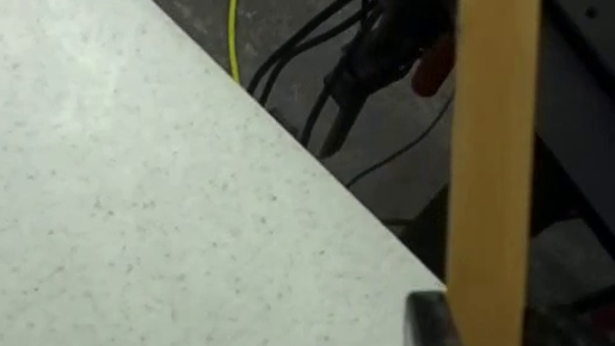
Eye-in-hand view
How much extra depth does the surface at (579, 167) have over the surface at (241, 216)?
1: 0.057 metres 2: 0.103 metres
2: 0.103 metres
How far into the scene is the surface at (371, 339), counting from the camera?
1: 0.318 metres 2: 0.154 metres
1: 0.318 metres
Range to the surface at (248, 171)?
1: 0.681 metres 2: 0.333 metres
2: 0.333 metres
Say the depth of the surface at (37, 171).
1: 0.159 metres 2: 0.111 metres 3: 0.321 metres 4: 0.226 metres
3: 0.321 metres
